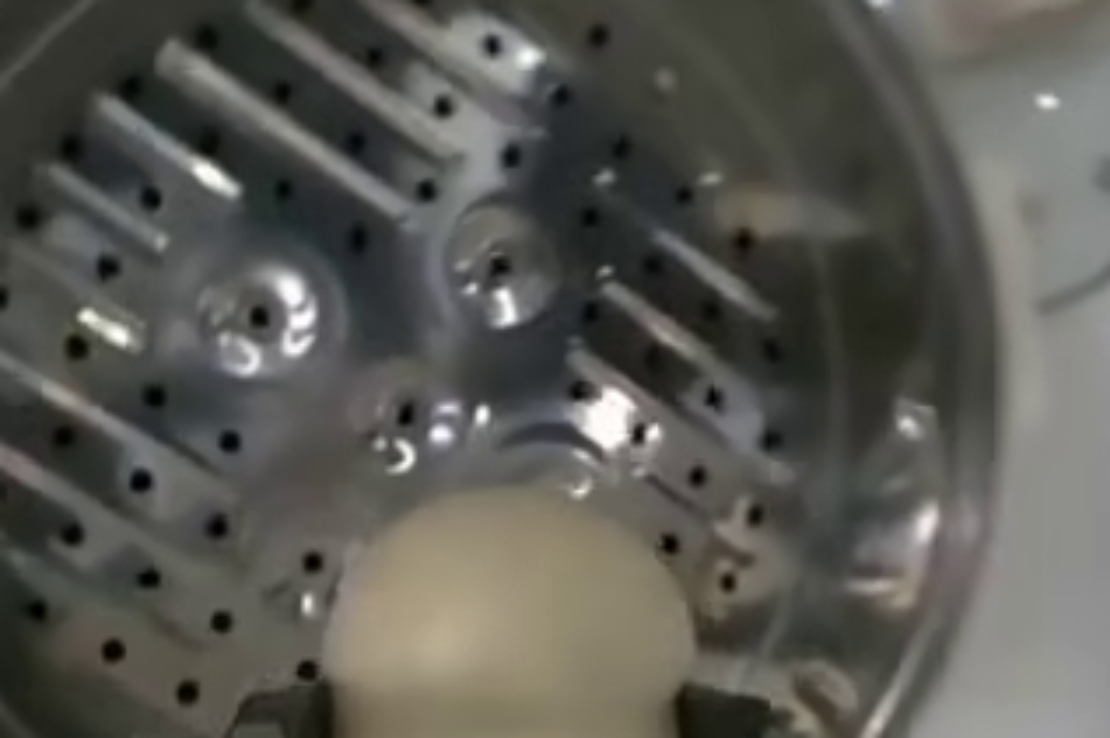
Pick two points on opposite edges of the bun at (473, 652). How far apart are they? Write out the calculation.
Actual size ≈ 7.5 cm
Opposite edges: (327, 652), (695, 652)
Size in the image = 695 − 327 = 368 px
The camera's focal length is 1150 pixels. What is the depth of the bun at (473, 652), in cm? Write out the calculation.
Depth = focal length × actual size ÷ size in the image = 1150 × 7.5 ÷ 368 = 23.4 cm
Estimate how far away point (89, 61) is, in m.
0.303
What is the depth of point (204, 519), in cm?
33.0
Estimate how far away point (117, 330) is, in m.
0.318
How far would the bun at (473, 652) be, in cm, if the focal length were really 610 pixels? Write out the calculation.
Depth = focal length × actual size ÷ size in the image = 610 × 7.5 ÷ 368 = 12.4 cm
